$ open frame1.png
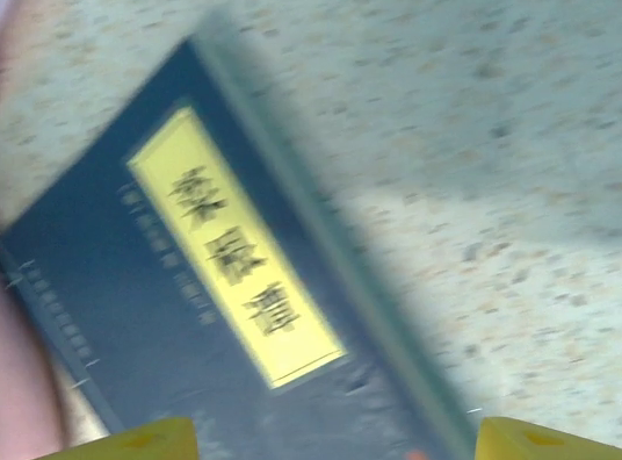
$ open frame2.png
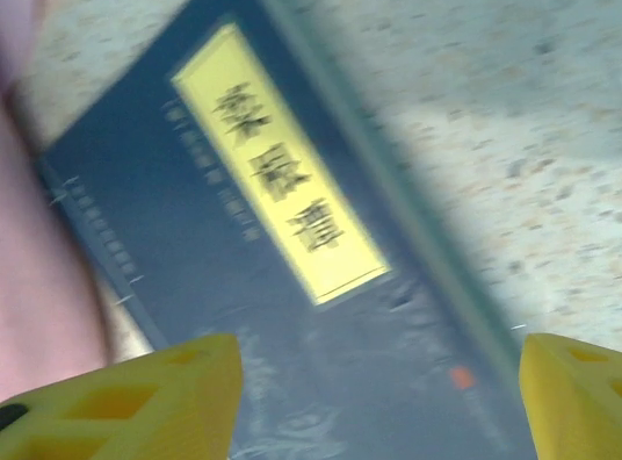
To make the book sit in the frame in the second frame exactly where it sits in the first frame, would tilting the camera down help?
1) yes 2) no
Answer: 2
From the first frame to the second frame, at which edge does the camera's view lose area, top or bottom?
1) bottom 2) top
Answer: 2
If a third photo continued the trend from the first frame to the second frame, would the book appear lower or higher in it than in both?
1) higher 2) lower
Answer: 1
